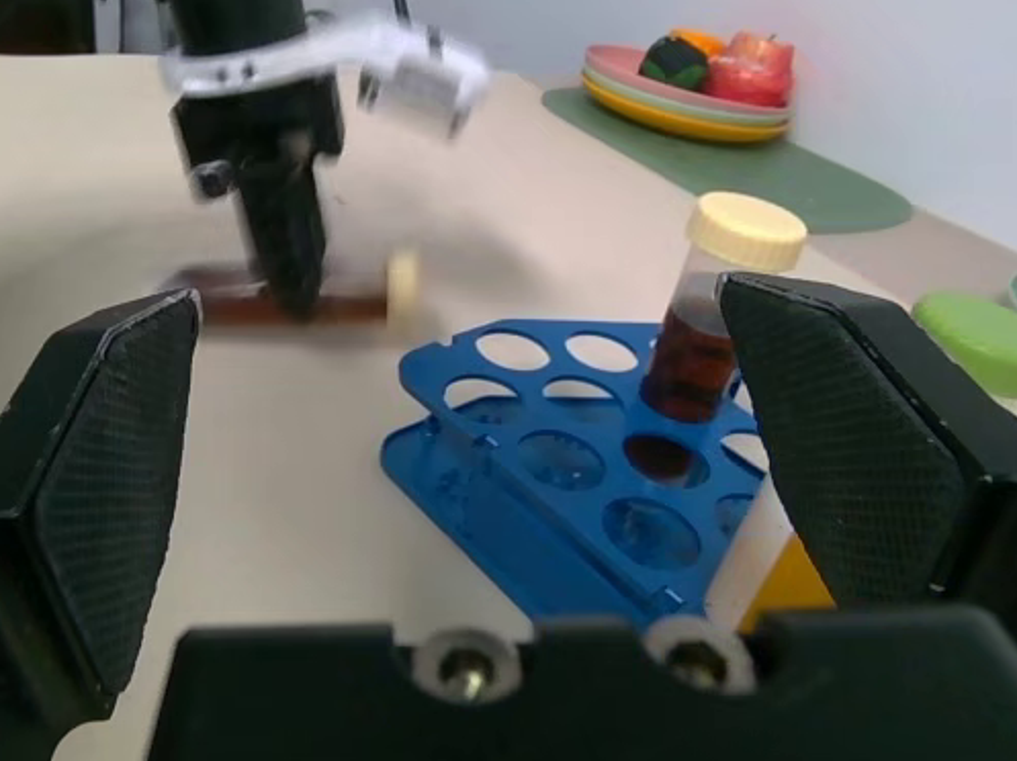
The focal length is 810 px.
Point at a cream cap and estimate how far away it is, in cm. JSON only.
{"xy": [741, 230], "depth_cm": 22.5}
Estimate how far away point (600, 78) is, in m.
0.716
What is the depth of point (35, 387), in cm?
7.1
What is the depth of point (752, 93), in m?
0.707
